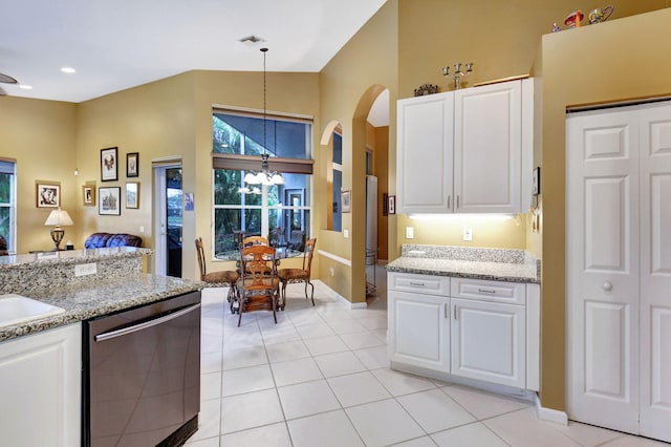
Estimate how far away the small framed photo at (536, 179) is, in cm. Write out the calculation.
Opposite edges: (537, 166), (536, 195)
Physical size ~ 20.9 cm
Size in pixels = sqrt((537 - 536)**2 + (195 - 166)**2) = 29 px
Focal length ~ 310 px
Depth = focal length * physical size / size in pixels = 310 * 20.9 / 29 = 223.4 cm
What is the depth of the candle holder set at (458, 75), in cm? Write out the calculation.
Opposite edges: (442, 70), (473, 70)
Physical size ~ 28.8 cm
Size in pixels = 473 - 442 = 31 px
Depth = focal length * physical size / size in pixels = 310 * 28.8 / 31 = 288.0 cm
